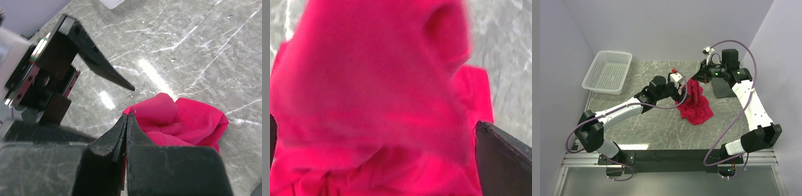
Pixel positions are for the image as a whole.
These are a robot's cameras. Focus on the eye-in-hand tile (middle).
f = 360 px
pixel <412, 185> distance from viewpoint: 32.9 centimeters
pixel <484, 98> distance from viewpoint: 41.0 centimeters
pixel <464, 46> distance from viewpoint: 12.9 centimeters
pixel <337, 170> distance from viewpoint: 32.4 centimeters
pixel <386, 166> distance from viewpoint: 31.8 centimeters
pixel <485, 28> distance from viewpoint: 46.2 centimeters
